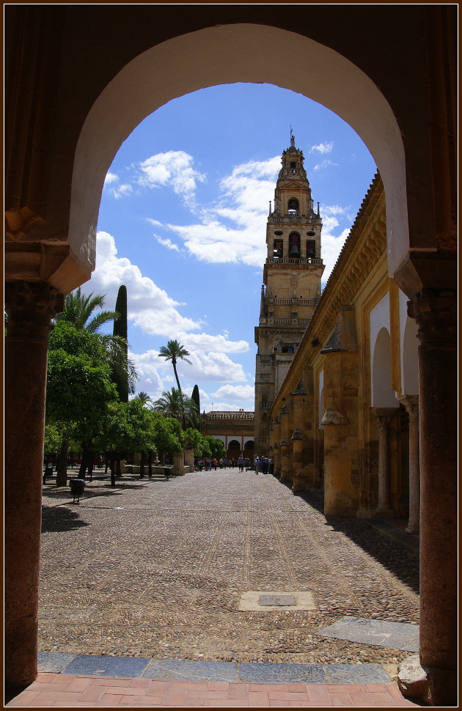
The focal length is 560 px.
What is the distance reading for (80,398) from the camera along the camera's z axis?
46.7ft

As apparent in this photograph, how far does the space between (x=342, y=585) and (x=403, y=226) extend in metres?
4.55

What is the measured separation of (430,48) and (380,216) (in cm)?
710

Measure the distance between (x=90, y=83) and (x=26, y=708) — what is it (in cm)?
399

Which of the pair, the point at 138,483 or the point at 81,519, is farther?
the point at 138,483

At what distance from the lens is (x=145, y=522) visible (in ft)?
41.7

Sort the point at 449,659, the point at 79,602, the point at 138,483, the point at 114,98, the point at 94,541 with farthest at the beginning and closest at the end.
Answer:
the point at 138,483 > the point at 94,541 > the point at 79,602 > the point at 114,98 > the point at 449,659

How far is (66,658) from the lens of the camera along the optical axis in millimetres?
4168

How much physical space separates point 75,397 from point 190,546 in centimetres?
624

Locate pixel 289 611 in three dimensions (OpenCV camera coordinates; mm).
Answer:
(582, 2559, 5602)

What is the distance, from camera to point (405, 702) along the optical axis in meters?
3.42

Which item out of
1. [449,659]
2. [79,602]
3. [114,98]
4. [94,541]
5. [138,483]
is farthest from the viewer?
[138,483]

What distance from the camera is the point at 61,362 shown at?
1435 cm

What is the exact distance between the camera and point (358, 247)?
42.7 feet

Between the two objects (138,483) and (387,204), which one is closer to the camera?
(387,204)

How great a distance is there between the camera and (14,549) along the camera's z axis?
3547mm

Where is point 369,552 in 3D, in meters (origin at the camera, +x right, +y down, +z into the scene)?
(2.23, 3.16, 9.02)

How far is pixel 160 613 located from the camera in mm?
5480

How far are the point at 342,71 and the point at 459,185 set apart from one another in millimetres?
1375

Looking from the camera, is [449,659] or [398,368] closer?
[449,659]

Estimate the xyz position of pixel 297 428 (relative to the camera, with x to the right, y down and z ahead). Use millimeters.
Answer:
(2782, 3059, 23516)

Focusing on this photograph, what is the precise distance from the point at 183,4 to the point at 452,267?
8.88ft

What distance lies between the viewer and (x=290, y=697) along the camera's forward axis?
351 centimetres
